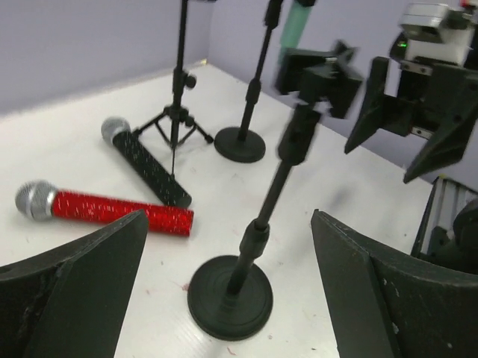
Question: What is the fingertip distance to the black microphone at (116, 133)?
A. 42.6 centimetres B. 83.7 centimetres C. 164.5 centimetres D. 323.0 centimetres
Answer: A.

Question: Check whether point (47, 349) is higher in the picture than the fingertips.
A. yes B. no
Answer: B.

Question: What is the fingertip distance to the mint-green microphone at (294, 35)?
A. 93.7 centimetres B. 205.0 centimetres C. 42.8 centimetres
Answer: C.

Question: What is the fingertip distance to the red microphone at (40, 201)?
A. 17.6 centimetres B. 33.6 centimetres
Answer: B.

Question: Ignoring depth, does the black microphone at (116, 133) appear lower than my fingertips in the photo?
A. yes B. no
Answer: B.

